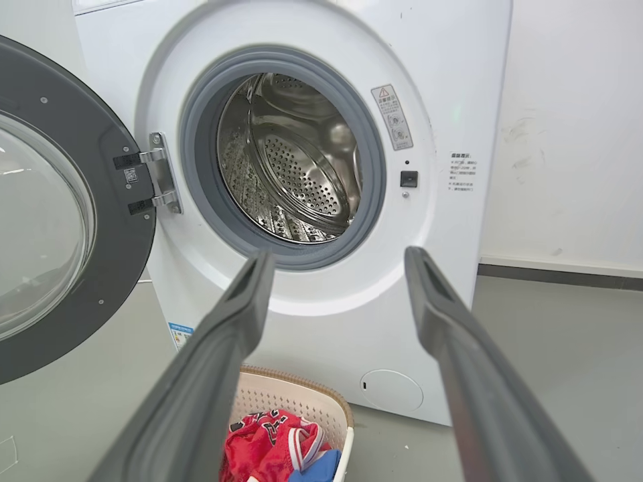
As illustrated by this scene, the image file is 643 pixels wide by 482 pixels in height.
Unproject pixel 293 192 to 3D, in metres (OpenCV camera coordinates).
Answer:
(-0.080, -0.139, 0.946)

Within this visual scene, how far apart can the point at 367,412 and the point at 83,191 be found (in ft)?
2.08

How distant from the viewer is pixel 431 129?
0.39 m

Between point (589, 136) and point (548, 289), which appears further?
point (548, 289)

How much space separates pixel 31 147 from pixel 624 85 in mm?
1175

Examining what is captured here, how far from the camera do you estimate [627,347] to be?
0.75 m

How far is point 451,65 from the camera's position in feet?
1.15

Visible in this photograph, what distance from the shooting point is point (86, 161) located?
478 mm

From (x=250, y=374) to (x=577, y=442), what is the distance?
0.59 metres

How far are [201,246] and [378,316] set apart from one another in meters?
0.35

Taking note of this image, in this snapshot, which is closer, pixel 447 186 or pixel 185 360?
pixel 185 360

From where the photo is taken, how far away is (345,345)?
59.0 centimetres

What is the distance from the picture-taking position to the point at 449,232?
43.2cm

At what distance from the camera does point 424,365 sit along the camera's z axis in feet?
1.81

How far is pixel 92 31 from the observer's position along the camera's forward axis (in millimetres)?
487

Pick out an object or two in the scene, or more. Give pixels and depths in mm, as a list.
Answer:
- cream laundry basket [309,394]: 571 mm
- white washing machine [444,120]: 376 mm
- white wall [610,134]: 792 mm

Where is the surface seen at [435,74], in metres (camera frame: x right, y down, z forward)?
(0.126, -0.185, 0.359)

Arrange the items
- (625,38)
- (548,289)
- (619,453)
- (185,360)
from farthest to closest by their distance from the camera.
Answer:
(548,289), (625,38), (619,453), (185,360)
